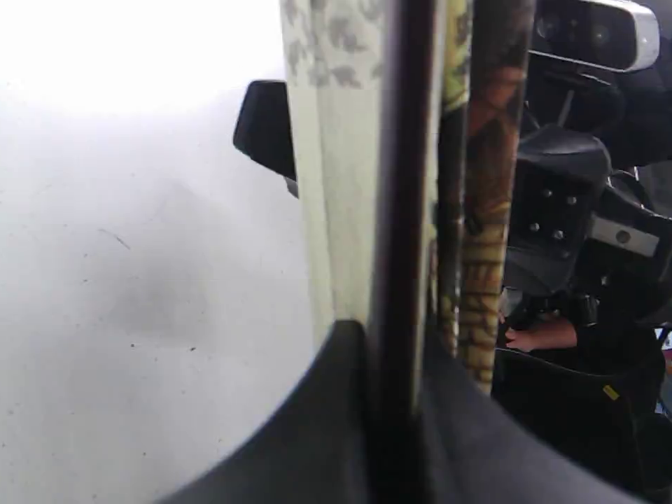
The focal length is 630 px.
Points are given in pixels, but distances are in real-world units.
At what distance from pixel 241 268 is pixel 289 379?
3.32 inches

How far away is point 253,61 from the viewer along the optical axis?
449mm

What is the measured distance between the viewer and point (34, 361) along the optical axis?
8.34 inches

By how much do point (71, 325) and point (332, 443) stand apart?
0.589ft

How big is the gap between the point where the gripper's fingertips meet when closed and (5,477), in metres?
0.135

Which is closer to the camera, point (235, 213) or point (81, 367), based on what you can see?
point (81, 367)

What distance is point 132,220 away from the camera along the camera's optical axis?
27.3 centimetres

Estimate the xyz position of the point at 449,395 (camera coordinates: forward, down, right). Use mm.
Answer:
(87, 20, 16)

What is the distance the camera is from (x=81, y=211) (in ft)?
0.802

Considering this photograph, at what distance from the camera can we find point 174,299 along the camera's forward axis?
0.293 metres

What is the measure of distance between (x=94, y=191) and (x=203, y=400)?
4.39 inches

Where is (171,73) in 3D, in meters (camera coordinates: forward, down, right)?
(0.329, -0.093, -0.086)

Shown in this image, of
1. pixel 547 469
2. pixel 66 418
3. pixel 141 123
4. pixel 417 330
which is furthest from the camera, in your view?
pixel 141 123

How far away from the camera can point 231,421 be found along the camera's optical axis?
32.9 cm

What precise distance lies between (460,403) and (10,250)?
0.175 metres

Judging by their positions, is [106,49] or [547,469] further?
[106,49]

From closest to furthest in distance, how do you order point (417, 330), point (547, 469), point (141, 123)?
point (547, 469)
point (417, 330)
point (141, 123)

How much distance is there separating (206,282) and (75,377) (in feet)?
0.342

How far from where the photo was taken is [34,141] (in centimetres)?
23.0

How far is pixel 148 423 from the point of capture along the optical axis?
26.3 cm

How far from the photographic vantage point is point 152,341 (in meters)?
0.272

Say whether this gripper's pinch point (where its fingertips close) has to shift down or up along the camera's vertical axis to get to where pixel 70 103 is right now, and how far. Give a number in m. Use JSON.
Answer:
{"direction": "up", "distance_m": 0.080}

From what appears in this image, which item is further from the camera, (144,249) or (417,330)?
(144,249)

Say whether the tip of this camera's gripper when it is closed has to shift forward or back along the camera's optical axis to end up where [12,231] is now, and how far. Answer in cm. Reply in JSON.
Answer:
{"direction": "forward", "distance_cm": 8.9}

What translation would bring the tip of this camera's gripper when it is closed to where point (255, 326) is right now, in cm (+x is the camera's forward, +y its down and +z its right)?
(24.9, 2.1, -5.4)

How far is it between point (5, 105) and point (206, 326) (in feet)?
0.456

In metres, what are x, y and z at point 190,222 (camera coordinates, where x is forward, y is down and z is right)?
(0.319, -0.015, -0.073)
